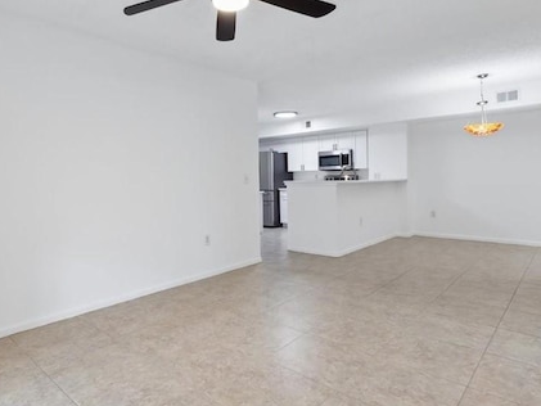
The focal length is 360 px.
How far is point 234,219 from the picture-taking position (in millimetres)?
4522

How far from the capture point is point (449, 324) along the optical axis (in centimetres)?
301

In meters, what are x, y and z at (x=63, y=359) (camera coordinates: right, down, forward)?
(-1.36, 1.02, 2.28)

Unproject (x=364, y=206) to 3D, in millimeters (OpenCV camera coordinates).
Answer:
(1496, 42, 6139)

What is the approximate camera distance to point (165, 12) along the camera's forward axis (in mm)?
2664

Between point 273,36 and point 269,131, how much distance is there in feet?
16.3

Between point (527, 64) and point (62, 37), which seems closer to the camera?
point (62, 37)

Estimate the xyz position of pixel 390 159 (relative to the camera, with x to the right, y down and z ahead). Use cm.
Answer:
(223, -83, 716)

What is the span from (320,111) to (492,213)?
3.39 m

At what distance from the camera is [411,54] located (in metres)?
4.00

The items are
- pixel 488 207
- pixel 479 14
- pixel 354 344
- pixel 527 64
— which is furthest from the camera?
pixel 488 207

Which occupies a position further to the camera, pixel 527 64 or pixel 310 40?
pixel 527 64

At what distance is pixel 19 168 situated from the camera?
2.61 meters

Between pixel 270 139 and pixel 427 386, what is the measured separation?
7177mm

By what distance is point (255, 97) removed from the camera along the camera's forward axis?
15.7 ft

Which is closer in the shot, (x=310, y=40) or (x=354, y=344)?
(x=354, y=344)

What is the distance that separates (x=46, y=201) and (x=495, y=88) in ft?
19.1

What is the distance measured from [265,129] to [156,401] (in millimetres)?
6990

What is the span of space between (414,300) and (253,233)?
2.06 meters

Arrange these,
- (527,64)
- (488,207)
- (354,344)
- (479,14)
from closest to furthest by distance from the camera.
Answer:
(354,344)
(479,14)
(527,64)
(488,207)

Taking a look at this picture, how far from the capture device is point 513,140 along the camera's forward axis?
20.6 feet

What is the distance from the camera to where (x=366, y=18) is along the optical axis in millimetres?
3029

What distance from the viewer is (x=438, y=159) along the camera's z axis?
6.99m
